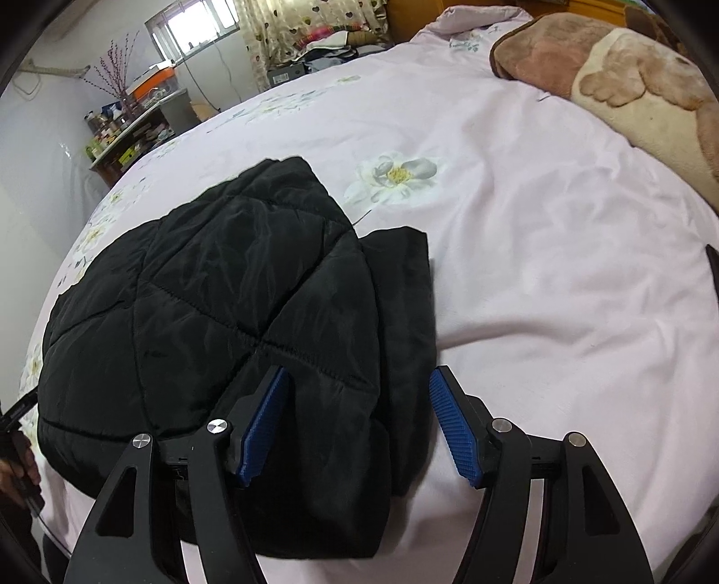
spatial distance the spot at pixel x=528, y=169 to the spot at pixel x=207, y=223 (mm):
294
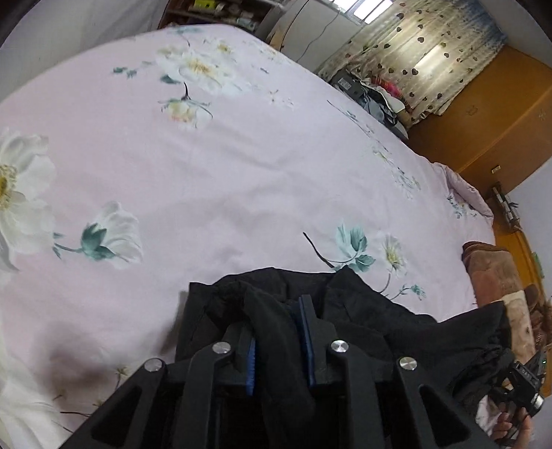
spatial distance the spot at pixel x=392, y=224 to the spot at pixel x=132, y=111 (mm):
522
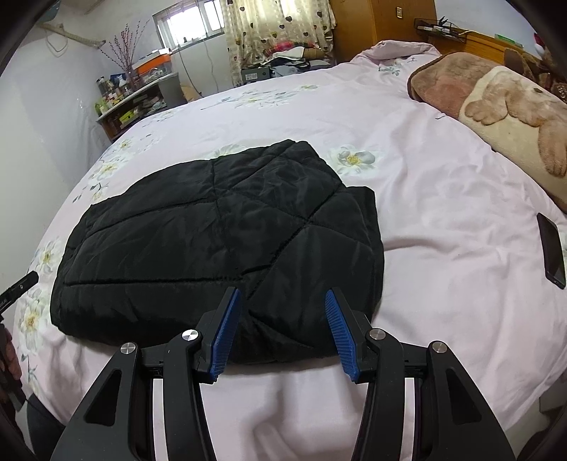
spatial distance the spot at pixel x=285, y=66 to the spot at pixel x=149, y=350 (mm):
1794
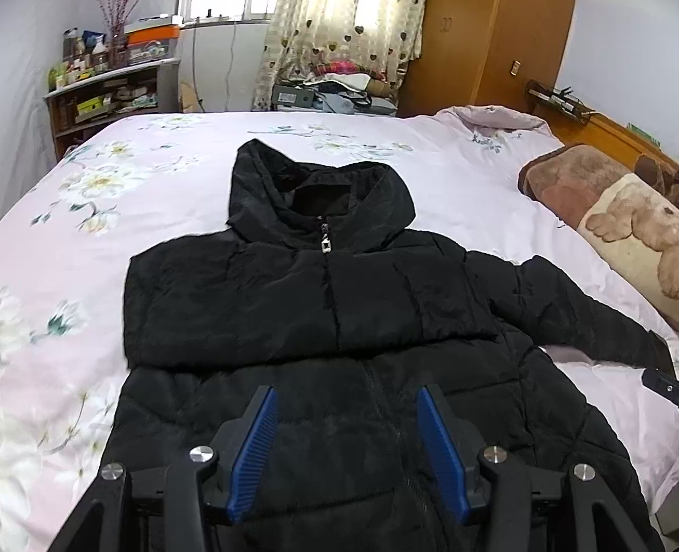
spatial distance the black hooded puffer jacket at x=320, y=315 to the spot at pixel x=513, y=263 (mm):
403
